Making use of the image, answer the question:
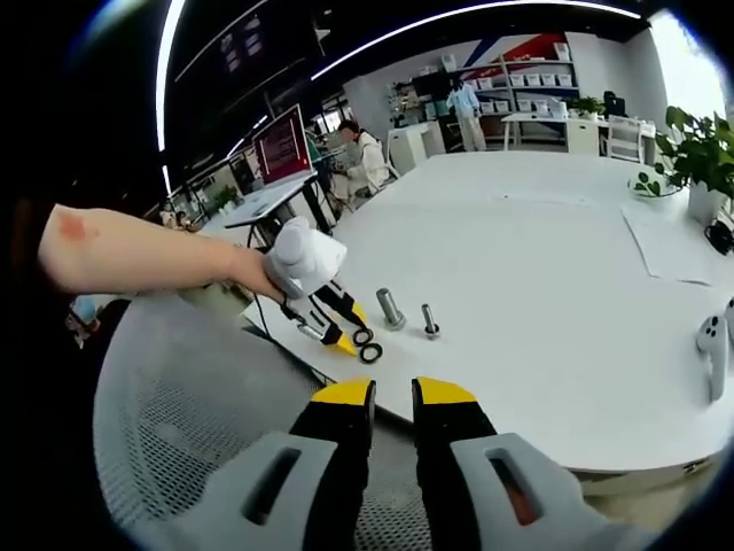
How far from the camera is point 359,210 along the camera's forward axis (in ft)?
2.684

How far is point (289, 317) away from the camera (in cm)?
27.5

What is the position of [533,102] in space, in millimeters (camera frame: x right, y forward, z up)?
(2986, 3276, 3402)

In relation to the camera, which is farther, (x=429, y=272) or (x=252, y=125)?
(x=252, y=125)

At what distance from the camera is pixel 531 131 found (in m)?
3.748

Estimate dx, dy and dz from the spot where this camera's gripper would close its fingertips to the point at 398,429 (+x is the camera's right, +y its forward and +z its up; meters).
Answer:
(0.004, 0.112, -0.129)

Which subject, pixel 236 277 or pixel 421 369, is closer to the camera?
pixel 236 277

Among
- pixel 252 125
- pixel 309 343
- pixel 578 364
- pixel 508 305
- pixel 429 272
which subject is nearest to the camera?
pixel 578 364

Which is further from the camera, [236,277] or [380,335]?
[380,335]

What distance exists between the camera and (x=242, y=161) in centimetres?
441.3

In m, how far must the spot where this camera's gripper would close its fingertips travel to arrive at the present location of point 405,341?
0.211

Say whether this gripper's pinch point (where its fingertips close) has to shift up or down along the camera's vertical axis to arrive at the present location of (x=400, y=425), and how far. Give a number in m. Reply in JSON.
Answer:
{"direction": "down", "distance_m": 0.126}

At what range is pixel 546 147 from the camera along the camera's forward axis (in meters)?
3.361

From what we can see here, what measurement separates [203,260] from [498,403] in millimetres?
366

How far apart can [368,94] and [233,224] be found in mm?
5704

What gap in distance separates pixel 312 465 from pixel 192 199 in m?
5.222

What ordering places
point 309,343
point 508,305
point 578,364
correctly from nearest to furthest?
1. point 578,364
2. point 508,305
3. point 309,343

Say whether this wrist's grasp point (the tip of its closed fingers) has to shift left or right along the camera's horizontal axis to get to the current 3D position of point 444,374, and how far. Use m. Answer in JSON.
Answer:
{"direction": "right", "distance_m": 0.061}

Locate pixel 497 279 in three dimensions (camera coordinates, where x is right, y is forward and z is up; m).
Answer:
(0.184, 0.369, -0.012)

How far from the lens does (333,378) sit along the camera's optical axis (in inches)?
12.51

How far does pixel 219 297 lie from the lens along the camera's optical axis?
246.7 centimetres

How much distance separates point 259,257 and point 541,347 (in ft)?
1.200

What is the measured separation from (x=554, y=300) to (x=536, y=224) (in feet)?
0.748

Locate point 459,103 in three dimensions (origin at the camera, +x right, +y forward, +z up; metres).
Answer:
(1.262, 3.270, 2.869)

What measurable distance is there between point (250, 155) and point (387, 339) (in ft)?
18.914

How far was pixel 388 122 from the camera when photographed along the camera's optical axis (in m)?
4.854

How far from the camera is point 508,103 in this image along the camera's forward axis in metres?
3.647
